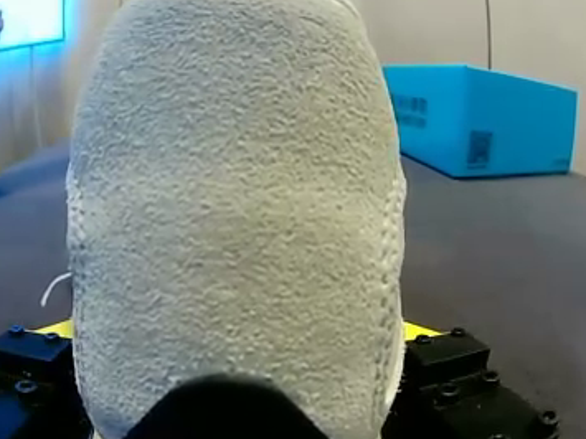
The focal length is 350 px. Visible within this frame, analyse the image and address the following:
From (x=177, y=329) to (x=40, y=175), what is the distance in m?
0.468

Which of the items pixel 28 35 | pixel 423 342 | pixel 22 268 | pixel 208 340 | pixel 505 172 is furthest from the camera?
pixel 28 35

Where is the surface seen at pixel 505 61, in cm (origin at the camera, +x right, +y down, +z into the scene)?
(129.4, -86.3, 161.2)

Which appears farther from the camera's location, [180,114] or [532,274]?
[532,274]

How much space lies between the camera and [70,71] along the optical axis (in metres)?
1.504

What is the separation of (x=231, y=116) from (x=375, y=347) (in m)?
0.051

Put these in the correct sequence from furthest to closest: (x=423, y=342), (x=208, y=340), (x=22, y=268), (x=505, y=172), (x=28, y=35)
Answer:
1. (x=28, y=35)
2. (x=505, y=172)
3. (x=22, y=268)
4. (x=423, y=342)
5. (x=208, y=340)

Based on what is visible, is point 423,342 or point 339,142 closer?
point 339,142

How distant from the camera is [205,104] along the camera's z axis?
0.192 ft

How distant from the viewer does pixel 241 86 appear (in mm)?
59

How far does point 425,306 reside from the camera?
179 mm

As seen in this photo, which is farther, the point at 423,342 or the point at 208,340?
the point at 423,342

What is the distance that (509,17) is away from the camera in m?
1.498

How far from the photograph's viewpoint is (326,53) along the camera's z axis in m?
0.062

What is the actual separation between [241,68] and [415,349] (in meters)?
0.077

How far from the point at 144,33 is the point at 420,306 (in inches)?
7.07

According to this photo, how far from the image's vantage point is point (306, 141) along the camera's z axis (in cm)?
6.2

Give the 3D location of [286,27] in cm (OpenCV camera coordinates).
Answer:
(0.0, -3.7, 6.0)

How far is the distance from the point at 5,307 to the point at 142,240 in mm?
163

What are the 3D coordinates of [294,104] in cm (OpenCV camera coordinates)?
(0.1, -2.1, 6.1)

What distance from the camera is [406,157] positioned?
51.5 centimetres

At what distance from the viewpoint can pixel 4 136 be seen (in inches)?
58.52

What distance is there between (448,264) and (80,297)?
0.218 m
